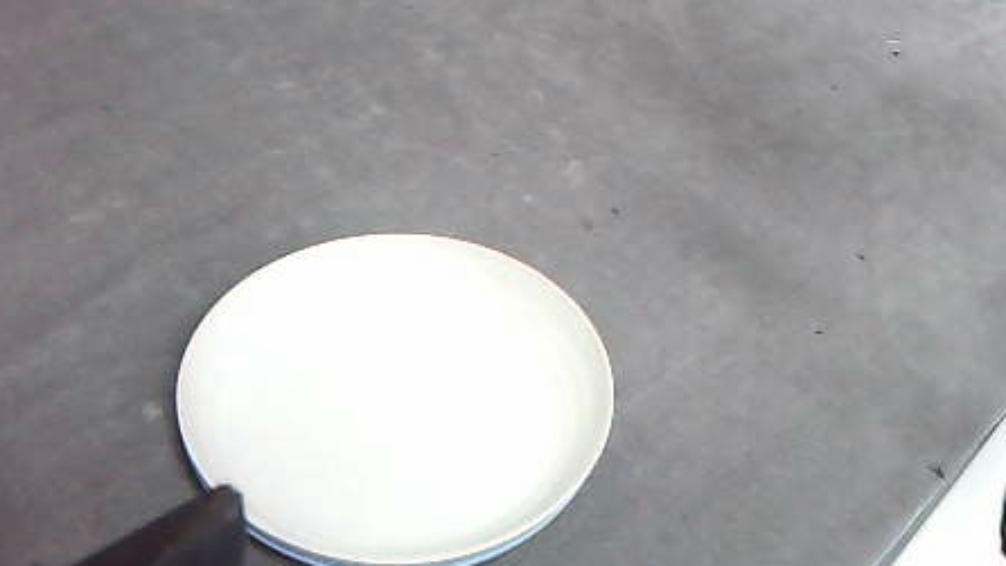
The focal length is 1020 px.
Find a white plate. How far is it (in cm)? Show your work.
Pixel: (398, 395)
Edges: (179, 405), (612, 405)
Apparent span = 612 - 179 = 433 px
Real span ~ 20.9 cm
Distance = focal length * real span / apparent span = 1020 * 20.9 / 433 = 49.2 cm
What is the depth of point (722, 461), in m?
0.538
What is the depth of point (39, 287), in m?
0.520
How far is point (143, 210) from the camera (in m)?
0.569
